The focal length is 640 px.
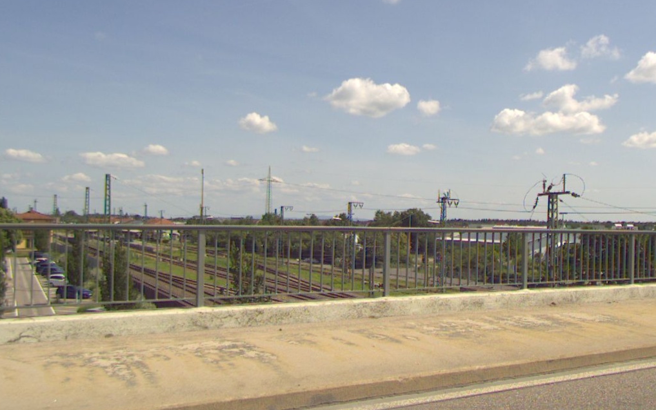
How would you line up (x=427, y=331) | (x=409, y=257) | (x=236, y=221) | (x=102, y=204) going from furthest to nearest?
1. (x=102, y=204)
2. (x=409, y=257)
3. (x=236, y=221)
4. (x=427, y=331)

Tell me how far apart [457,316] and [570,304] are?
2.28 meters

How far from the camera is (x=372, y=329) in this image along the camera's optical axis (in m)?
7.13

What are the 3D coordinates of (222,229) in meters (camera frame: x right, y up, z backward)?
(-1.21, -0.28, -7.47)

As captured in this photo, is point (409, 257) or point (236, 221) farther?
point (409, 257)

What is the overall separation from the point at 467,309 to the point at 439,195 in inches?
2699

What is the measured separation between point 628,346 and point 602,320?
3.78 feet

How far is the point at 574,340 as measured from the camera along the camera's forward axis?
6.58 metres

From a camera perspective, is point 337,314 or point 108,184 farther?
point 108,184

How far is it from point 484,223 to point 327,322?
3105mm

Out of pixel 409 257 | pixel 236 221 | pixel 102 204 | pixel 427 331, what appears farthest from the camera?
pixel 102 204

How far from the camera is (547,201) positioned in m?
33.6

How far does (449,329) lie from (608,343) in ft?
5.62

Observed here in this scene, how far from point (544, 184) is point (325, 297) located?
28770 mm

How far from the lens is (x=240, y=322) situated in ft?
23.9

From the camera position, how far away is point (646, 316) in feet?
26.8

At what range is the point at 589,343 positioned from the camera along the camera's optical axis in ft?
21.4

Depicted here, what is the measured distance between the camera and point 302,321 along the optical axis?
7.56 metres

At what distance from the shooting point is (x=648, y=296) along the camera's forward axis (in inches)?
399

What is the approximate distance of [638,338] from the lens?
6.86 metres

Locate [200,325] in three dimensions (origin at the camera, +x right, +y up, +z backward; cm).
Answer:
(-139, -129, -710)

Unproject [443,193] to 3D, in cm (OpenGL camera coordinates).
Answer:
(1415, 134, -7653)

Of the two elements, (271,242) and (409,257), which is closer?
(271,242)
